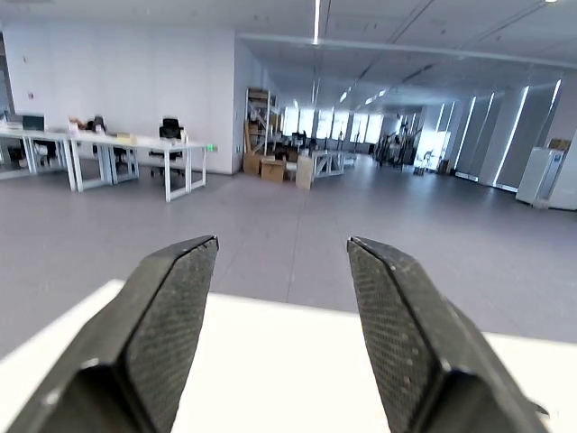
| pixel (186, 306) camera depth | 7 centimeters |
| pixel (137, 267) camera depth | 7 centimeters |
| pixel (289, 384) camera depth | 36 centimeters |
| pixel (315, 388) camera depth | 36 centimeters |
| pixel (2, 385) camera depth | 31 centimeters |
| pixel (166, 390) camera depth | 6 centimeters |
